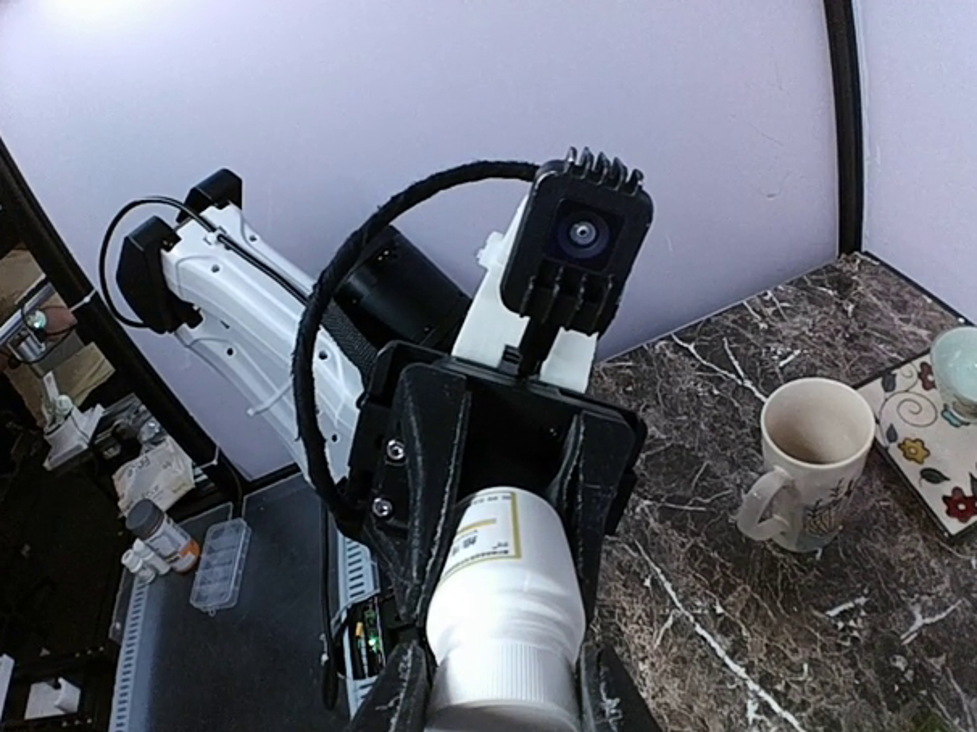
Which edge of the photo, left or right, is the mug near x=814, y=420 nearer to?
Right.
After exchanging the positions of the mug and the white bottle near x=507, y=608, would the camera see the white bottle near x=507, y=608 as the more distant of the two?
Yes.
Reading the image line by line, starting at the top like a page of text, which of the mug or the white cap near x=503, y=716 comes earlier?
The mug.
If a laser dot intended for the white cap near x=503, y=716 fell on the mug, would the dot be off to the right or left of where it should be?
Right.
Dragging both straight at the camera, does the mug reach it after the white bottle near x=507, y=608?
Yes.
